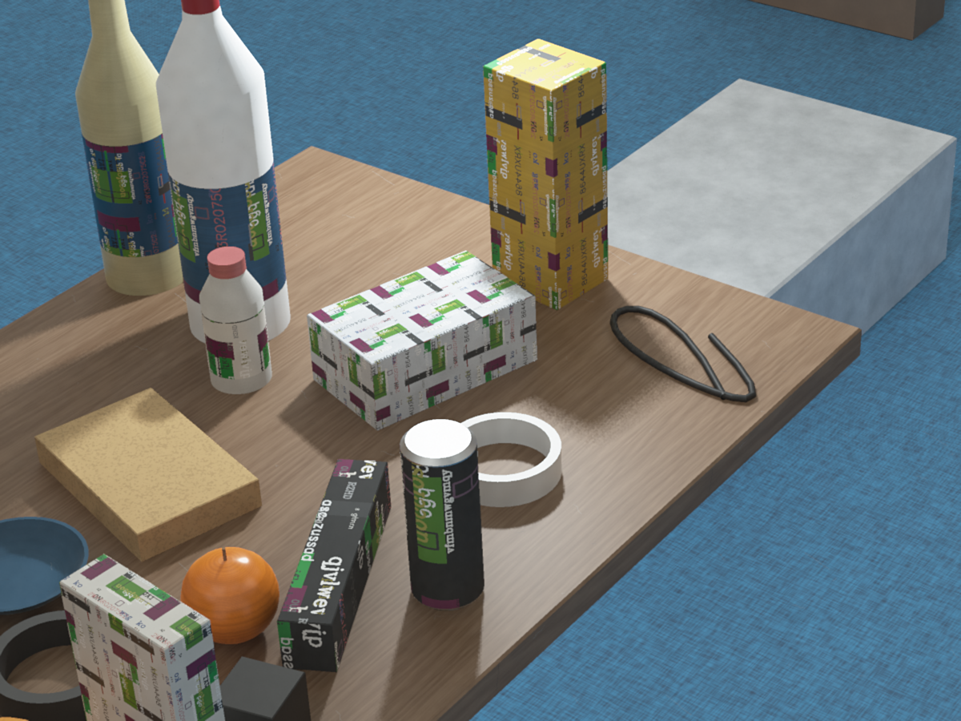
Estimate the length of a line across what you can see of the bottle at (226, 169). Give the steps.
Real span ≈ 8.7 cm
Edge pixels: (168, 176), (273, 164)
Span in pixels = √((273 − 168)² + (176 − 164)²) = 106 px
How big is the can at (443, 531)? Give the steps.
Real span ≈ 14.0 cm
Edge pixels: (436, 419), (448, 610)
Span in pixels = √((448 − 436)² + (610 − 419)²) = 191 px
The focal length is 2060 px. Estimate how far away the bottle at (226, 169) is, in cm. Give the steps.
Depth = focal length × real span ÷ span in pixels = 2060 × 8.7 ÷ 106 = 169.1 cm
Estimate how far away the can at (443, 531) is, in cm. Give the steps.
Depth = focal length × real span ÷ span in pixels = 2060 × 14.0 ÷ 191 = 151.0 cm
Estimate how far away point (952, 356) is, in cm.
299.0
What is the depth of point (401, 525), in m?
1.548
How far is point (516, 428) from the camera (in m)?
1.621
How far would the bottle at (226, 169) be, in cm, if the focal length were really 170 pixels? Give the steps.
Depth = focal length × real span ÷ span in pixels = 170 × 8.7 ÷ 106 = 14.0 cm
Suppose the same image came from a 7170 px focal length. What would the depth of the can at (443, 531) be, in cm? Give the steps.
Depth = focal length × real span ÷ span in pixels = 7170 × 14.0 ÷ 191 = 525.5 cm
